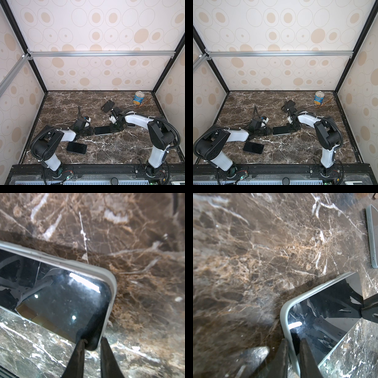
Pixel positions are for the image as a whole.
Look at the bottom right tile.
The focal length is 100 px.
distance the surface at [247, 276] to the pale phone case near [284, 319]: 47 millimeters
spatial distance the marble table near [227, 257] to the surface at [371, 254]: 311 millimeters
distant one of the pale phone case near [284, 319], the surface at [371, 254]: the surface at [371, 254]
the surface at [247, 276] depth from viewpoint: 86 millimeters
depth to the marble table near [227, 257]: 80 millimeters
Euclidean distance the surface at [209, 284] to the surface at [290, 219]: 97 millimeters
